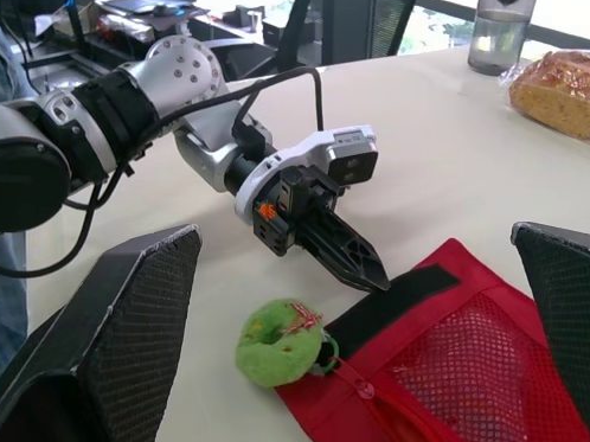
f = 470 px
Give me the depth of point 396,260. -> 0.363 meters
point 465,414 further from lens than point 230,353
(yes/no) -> no
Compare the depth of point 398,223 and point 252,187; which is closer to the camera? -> point 252,187
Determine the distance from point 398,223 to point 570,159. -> 0.247 meters
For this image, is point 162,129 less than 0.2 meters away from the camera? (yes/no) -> no
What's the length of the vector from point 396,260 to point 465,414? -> 0.136 meters
